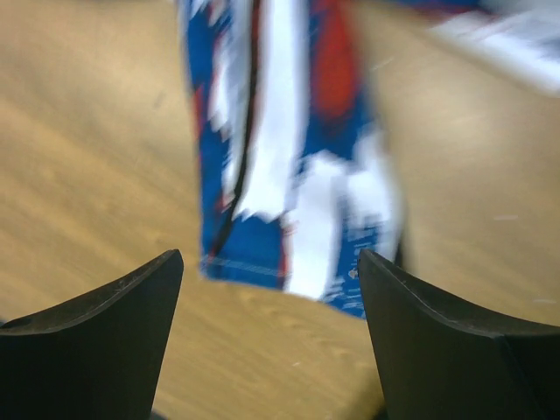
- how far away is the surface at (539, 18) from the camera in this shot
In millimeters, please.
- 169 mm
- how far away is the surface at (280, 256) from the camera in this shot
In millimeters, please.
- 248 mm
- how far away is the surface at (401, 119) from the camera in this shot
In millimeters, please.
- 199 mm
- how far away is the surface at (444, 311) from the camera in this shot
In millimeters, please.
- 80 mm
